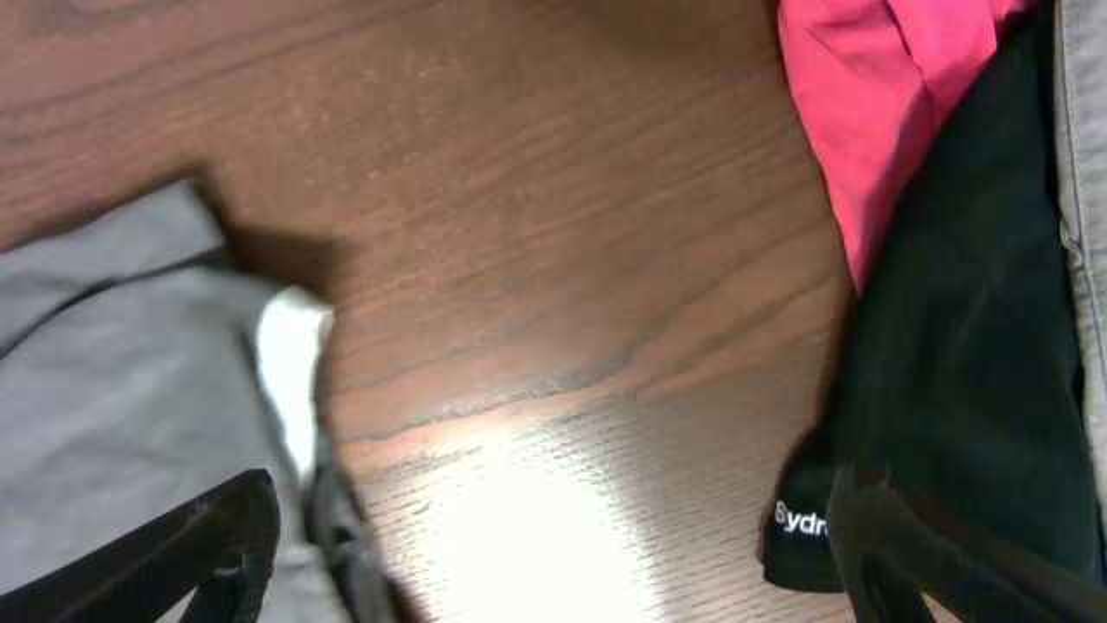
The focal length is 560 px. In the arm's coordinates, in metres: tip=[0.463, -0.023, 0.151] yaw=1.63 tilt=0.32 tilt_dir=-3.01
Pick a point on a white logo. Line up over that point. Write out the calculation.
White logo: at (808, 521)
Going straight down, the gripper lands at: (559, 349)
Offset right in the picture ≈ 0.115 m
Offset up in the picture ≈ -0.076 m
Picture right, in the arm's axes = (cos(yaw), sin(yaw)) = (cos(1.63), sin(1.63)) = (-0.059, 0.998)
Picture up, in the arm's axes = (-sin(yaw), cos(yaw)) = (-0.998, -0.059)
Move = offset right × picture right + offset up × picture up = 0.115 × (-0.059, 0.998) + (-0.076) × (-0.998, -0.059) = (0.069, 0.119) m
Target = tip + move = (0.463, -0.023) + (0.069, 0.119) = (0.532, 0.096) m
Length of the move = √(0.069² + 0.119²) = 0.138 m
Lined up before the move (within 0.02 m)? 0.138 ≥ 0.02, so no
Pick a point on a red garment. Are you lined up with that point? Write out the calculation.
Red garment: at (886, 57)
Going straight down, the gripper lands at: (559, 349)
Offset right in the picture ≈ 0.133 m
Offset up in the picture ≈ 0.124 m
Picture right, in the arm's axes = (cos(yaw), sin(yaw)) = (cos(1.63), sin(1.63)) = (-0.059, 0.998)
Picture up, in the arm's axes = (-sin(yaw), cos(yaw)) = (-0.998, -0.059)
Move = offset right × picture right + offset up × picture up = 0.133 × (-0.059, 0.998) + 0.124 × (-0.998, -0.059) = (-0.132, 0.125) m
Target = tip + move = (0.463, -0.023) + (-0.132, 0.125) = (0.331, 0.102) m
Length of the move = √((-0.132)² + 0.125²) = 0.182 m
Lined up (within 0.02 m)? 0.182 ≥ 0.02, so no
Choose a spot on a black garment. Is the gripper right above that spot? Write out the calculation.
Black garment: at (955, 391)
Going straight down, the gripper lands at: (559, 349)
Offset right in the picture ≈ 0.170 m
Offset up in the picture ≈ -0.014 m
Picture right, in the arm's axes = (cos(yaw), sin(yaw)) = (cos(1.63), sin(1.63)) = (-0.059, 0.998)
Picture up, in the arm's axes = (-sin(yaw), cos(yaw)) = (-0.998, -0.059)
Move = offset right × picture right + offset up × picture up = 0.170 × (-0.059, 0.998) + (-0.014) × (-0.998, -0.059) = (0.004, 0.170) m
Target = tip + move = (0.463, -0.023) + (0.004, 0.170) = (0.467, 0.147) m
Length of the move = √(0.004² + 0.170²) = 0.170 m
Lined up (within 0.02 m)? 0.170 ≥ 0.02, so no
